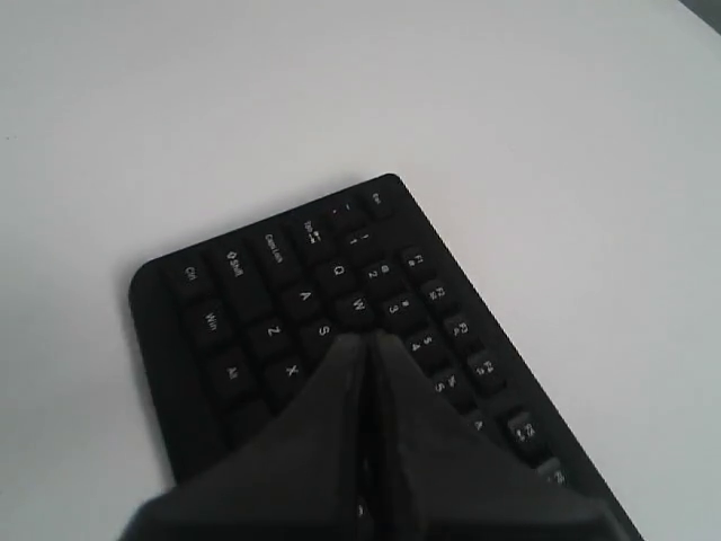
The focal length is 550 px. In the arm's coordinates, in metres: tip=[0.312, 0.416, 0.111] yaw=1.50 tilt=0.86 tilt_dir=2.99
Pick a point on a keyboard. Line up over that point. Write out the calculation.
Keyboard: pixel (242, 310)
Where the gripper would land: (326, 473)
Offset right in the picture ~ -0.039 m
Offset up in the picture ~ 0.060 m
Picture right, in the arm's axes = (cos(yaw), sin(yaw)) = (cos(1.50), sin(1.50)) = (0.071, 0.997)
Picture up, in the arm's axes = (-sin(yaw), cos(yaw)) = (-0.997, 0.071)
Move = offset right * picture right + offset up * picture up = -0.039 * (0.071, 0.997) + 0.060 * (-0.997, 0.071) = (-0.063, -0.035) m
New position = tip + move = (0.312, 0.416) + (-0.063, -0.035) = (0.249, 0.381) m
Length of the move = sqrt((-0.063)**2 + (-0.035)**2) = 0.072 m
Lined up before moving (within 0.02 m)? 0.072 >= 0.02, so no
